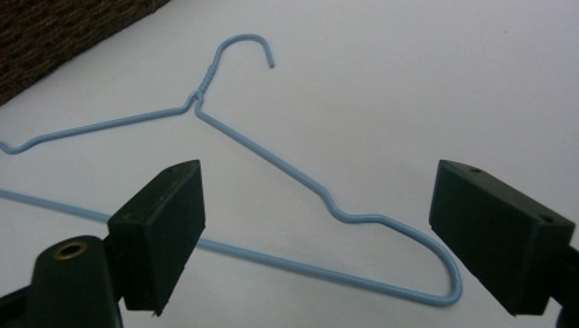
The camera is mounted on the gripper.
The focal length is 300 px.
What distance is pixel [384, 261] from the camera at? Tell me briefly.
The camera is separated from pixel [384, 261] by 0.166 meters.
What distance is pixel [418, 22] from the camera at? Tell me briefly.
The camera is separated from pixel [418, 22] by 0.267 meters.
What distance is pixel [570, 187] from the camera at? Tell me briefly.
The camera is separated from pixel [570, 187] by 0.174 meters.
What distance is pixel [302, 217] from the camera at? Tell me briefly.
The camera is separated from pixel [302, 217] by 0.185 meters.
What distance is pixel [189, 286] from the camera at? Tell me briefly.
The camera is separated from pixel [189, 286] by 0.172 meters.
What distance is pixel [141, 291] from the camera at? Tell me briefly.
The camera is separated from pixel [141, 291] by 0.067 meters.
